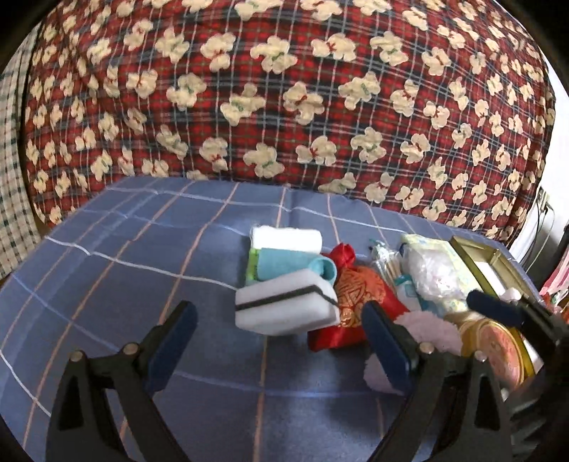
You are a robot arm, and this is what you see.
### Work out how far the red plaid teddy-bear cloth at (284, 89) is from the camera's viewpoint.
11.7 inches.

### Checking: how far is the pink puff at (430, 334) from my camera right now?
3.9 inches.

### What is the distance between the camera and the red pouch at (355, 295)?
6.5 inches.

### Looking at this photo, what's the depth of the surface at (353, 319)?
6.1 inches.

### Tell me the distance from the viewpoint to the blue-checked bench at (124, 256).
8.1 inches.

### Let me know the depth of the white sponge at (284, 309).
4.9 inches.

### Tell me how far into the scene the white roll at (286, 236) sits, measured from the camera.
9.4 inches.

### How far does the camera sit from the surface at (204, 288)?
7.6 inches.

